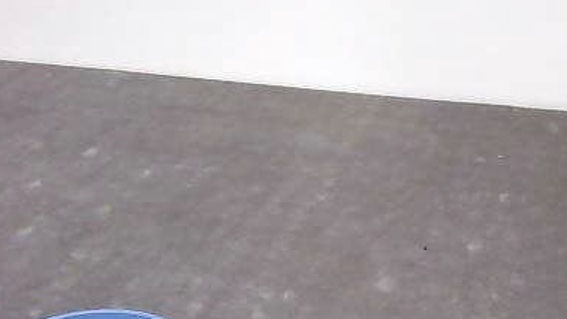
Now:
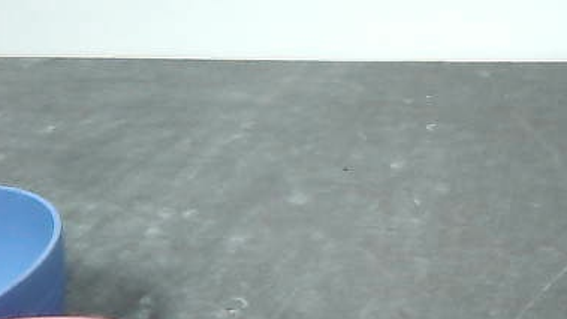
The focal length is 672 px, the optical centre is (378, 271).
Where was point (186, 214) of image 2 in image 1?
[284, 297]
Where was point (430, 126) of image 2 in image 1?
[502, 197]
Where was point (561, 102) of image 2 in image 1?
out of view
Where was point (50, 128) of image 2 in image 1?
[146, 172]
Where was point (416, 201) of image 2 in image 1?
[493, 296]
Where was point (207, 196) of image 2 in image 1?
[302, 275]
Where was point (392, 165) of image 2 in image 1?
[469, 247]
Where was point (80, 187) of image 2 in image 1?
[185, 255]
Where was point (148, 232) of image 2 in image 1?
[254, 317]
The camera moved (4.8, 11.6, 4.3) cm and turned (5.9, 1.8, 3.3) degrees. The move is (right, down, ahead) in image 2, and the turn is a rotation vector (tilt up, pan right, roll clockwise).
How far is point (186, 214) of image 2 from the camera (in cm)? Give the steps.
In image 1: (284, 297)
Lens distortion: small
Corrected for the turn = (284, 297) rotated by (-5.9, -1.8, -3.3) degrees = (265, 373)
Disparity in y = 373 - 214 = 159 px
Pixels from centre = 373 - 271 = 102 px
Depth = (focal length * move down - pixels from centre * move ahead) / disparity = (672 * 11.6 - 102 * 4.3) / 159 = (7795.2 - 438.6) / 159 = 7356.6 / 159 = 46.3 cm
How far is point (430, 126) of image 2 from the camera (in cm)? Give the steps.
In image 1: (502, 197)
Lens distortion: small
Corrected for the turn = (502, 197) rotated by (-5.9, -1.8, -3.3) degrees = (477, 260)
Disparity in y = 260 - 126 = 134 px
Pixels from centre = 260 - 271 = -11 px
Depth = (focal length * move down - pixels from centre * move ahead) / disparity = (672 * 11.6 - (-11) * 4.3) / 134 = (7795.2 - (-47.3)) / 134 = 7842.5 / 134 = 58.5 cm
